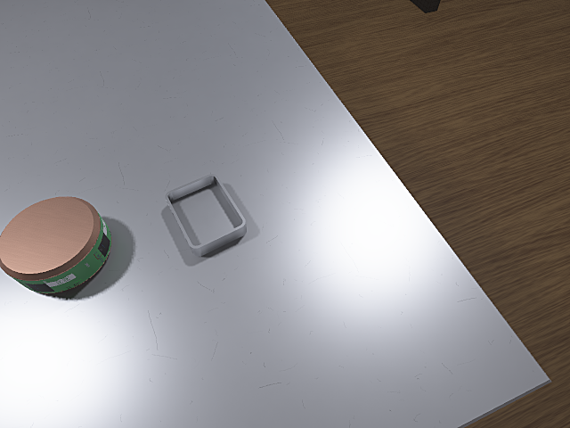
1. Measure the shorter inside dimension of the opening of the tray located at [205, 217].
Approx. 0.051 m.
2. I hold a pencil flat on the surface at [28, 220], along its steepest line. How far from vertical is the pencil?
Approx. 90 deg.
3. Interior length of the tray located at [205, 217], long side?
Approx. 0.070 m.
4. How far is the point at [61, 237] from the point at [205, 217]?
Approx. 0.124 m.
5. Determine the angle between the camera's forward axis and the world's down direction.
Approx. 35 deg.
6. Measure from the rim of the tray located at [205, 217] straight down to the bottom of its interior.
Approx. 0.013 m.
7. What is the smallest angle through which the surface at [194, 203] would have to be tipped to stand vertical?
Approx. 90 deg.
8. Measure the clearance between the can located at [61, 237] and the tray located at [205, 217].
Approx. 0.059 m.
